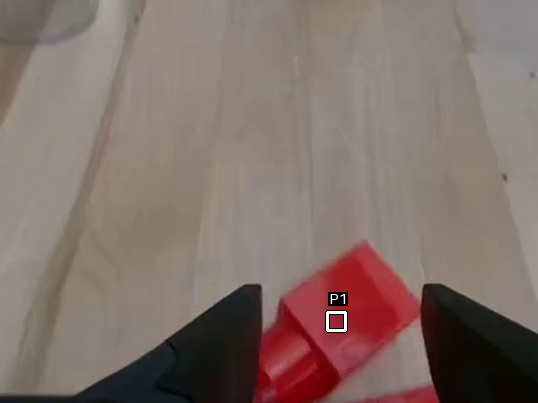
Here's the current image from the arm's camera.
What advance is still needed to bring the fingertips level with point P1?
28 mm more.
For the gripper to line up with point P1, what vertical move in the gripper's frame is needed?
Moving 24 mm down aligns it.
